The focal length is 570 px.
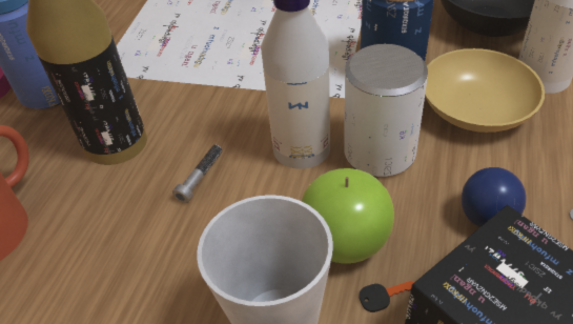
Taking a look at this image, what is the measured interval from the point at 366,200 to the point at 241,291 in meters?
0.124

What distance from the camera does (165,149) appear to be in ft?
2.006

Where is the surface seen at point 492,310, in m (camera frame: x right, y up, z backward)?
(0.143, -0.103, -0.381)

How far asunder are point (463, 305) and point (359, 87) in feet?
0.677

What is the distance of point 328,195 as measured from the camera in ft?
1.498

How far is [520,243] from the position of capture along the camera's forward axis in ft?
1.371

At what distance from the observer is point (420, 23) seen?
0.600 meters

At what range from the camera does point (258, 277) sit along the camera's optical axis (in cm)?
46.4

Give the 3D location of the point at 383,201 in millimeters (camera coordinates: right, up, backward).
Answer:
(79, -32, -460)

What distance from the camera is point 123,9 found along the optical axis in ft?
2.642

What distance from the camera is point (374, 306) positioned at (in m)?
0.461

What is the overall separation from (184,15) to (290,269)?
0.454 meters

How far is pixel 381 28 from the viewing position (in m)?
0.606

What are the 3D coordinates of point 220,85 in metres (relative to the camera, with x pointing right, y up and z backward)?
(-0.076, 0.088, -0.680)

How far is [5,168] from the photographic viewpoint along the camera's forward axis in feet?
1.992
